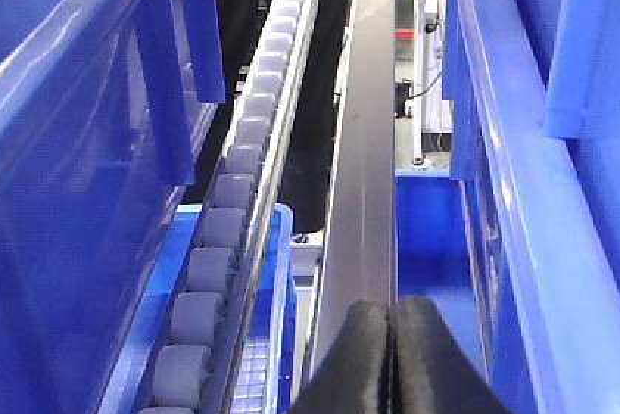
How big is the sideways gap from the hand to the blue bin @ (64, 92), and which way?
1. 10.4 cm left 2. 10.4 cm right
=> 1
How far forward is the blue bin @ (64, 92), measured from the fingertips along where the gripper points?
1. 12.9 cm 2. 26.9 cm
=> 1
